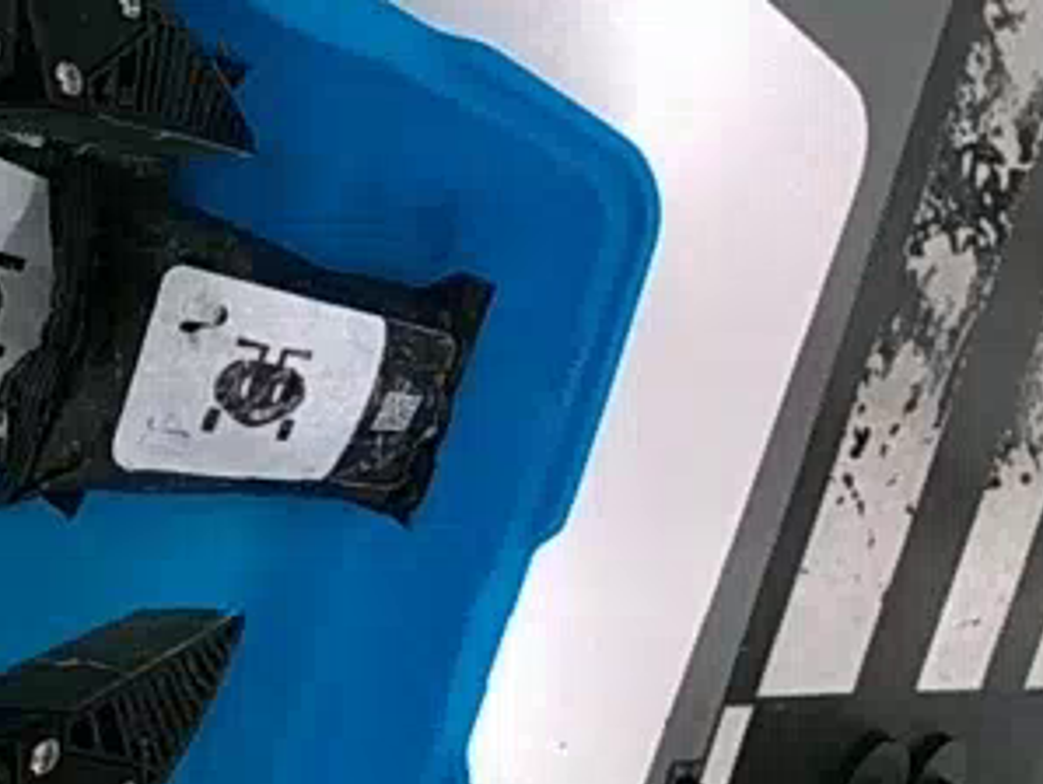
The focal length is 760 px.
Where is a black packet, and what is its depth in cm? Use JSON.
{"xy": [239, 372], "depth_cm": 19.4}
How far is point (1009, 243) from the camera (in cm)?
189.1
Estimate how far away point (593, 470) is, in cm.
33.2
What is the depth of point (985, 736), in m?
2.50
